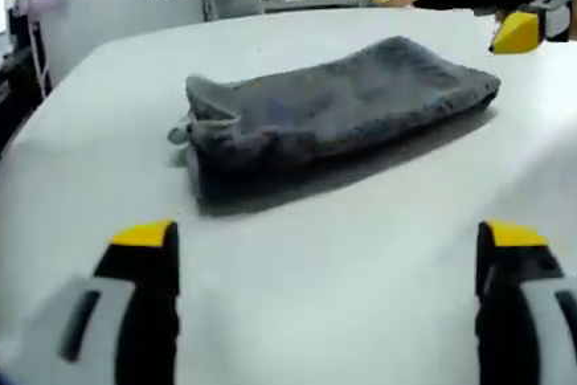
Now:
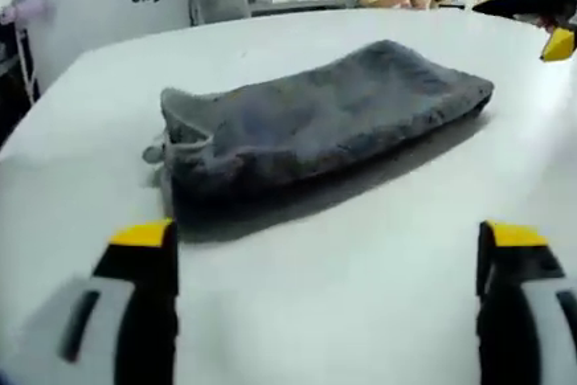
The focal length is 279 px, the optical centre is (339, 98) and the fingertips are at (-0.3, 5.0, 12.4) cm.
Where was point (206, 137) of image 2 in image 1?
[232, 117]
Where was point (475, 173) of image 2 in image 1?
[481, 163]
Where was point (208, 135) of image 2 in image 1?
[235, 115]
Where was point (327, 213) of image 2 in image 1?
[341, 192]
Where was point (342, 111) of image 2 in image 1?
[357, 99]
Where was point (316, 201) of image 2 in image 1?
[333, 180]
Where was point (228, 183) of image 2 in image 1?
[254, 158]
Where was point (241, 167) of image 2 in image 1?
[266, 144]
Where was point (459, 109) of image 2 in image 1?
[467, 101]
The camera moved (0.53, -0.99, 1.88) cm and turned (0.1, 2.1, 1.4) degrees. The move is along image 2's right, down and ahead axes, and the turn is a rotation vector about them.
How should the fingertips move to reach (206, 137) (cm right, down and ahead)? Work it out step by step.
Same point in image 1: (232, 117)
Lens distortion: too large to triangulate
Depth ≈ 17.8 cm
Right of the camera ≈ -9.3 cm
Down from the camera ≈ 2.8 cm
From the fingertips = (right, down, depth) - fingertips = (-9.3, 2.8, 17.8) - (-0.3, 5.0, 12.4) = (-9.0, -2.2, 5.4) cm
Between the fingers? no
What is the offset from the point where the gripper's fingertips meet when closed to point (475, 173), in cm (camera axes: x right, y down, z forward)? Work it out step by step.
Same point in image 1: (481, 163)
Lens distortion: too large to triangulate
Depth ≈ 22.0 cm
Right of the camera ≈ 12.1 cm
Down from the camera ≈ 6.7 cm
From the fingertips = (right, down, depth) - fingertips = (12.1, 6.7, 22.0) - (-0.3, 5.0, 12.4) = (12.4, 1.7, 9.6) cm
Between the fingers? no
